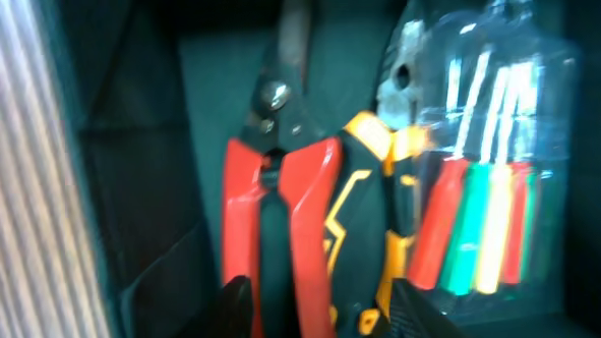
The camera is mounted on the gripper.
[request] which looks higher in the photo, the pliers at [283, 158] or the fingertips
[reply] The pliers at [283, 158]
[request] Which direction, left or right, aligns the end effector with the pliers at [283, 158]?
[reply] Left
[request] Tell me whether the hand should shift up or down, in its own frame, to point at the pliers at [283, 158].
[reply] Up
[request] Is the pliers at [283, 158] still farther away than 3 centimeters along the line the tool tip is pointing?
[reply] Yep
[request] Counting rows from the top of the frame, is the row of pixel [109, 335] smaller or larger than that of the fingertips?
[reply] Larger
